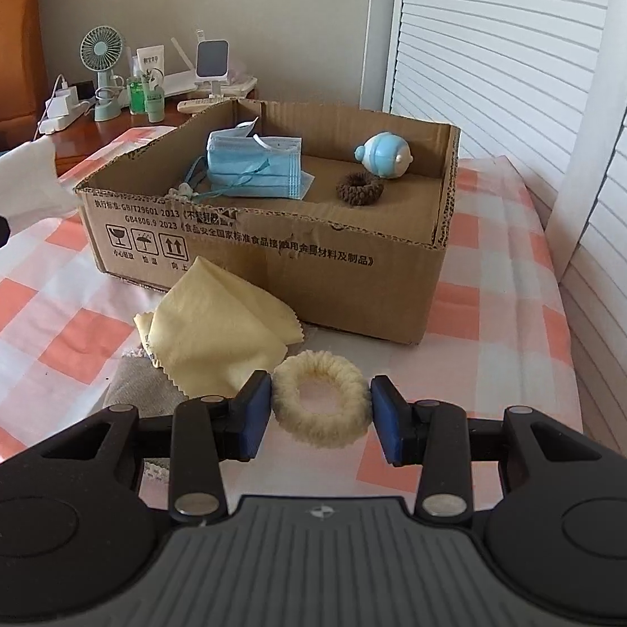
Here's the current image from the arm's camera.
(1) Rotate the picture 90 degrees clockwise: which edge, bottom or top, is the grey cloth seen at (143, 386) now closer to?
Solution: top
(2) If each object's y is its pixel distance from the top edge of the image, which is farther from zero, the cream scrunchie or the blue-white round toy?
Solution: the cream scrunchie
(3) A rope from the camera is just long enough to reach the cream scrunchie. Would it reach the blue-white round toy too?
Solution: no
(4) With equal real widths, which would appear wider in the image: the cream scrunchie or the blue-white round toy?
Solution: the cream scrunchie
